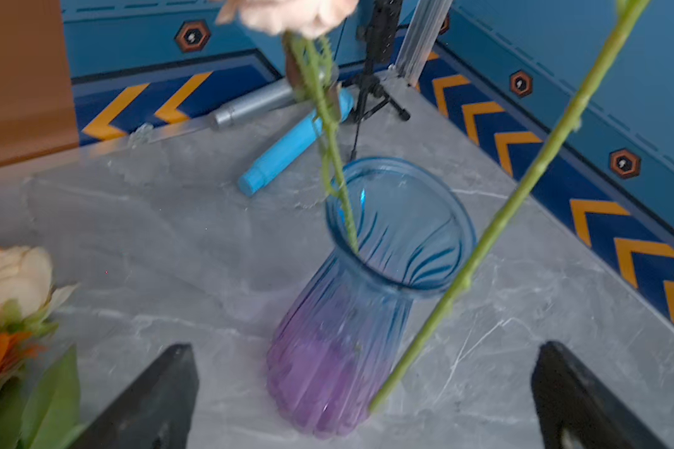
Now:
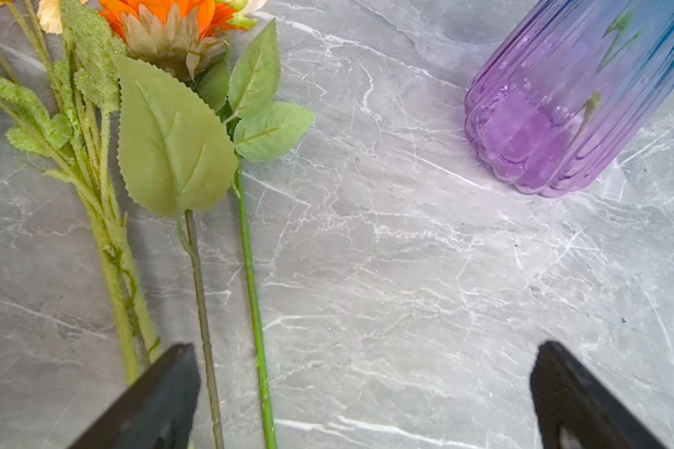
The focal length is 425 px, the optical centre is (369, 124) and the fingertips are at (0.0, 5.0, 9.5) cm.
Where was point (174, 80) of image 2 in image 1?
out of view
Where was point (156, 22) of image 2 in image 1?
out of view
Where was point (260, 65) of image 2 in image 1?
[58, 394]
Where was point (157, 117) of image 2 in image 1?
out of view
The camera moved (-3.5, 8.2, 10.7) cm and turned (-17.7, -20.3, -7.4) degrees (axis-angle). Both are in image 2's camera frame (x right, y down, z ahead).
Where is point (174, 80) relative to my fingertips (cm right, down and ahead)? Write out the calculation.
Same point in image 1: out of view, so can't triangulate
Depth by eye ~ 24.7 cm
Right of the camera ~ -11.4 cm
Down from the camera ~ -2.4 cm
From the fingertips = (right, down, depth) - fingertips = (-11.4, -2.4, 24.7) - (0.0, 5.0, 9.5) = (-11.4, -7.4, 15.2) cm
Is that point where the fingertips would close? no
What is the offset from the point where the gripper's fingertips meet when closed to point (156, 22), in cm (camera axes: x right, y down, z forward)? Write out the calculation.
Same point in image 1: out of view, so can't triangulate
Depth by eye ~ 26.1 cm
Right of the camera ~ -13.1 cm
Down from the camera ~ -5.9 cm
From the fingertips = (right, down, depth) - fingertips = (-13.1, -5.9, 26.1) - (0.0, 5.0, 9.5) = (-13.1, -10.9, 16.6) cm
Is that point where the fingertips would close? no
